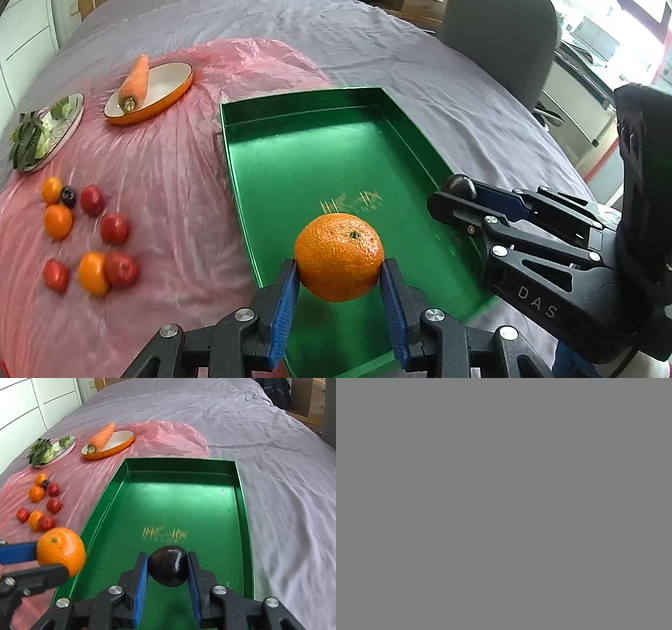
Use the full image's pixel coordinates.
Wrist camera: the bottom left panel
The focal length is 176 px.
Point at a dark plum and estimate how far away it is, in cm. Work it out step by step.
Location: (169, 568)
Endpoints: (168, 545), (168, 587)
Apparent span = 587 - 545 = 42 px
Physical span ≈ 2.7 cm
Depth = focal length · physical span / apparent span = 176 · 2.7 / 42 = 11.3 cm
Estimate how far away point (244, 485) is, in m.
0.299
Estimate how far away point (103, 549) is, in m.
0.237
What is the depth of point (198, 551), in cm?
22.1
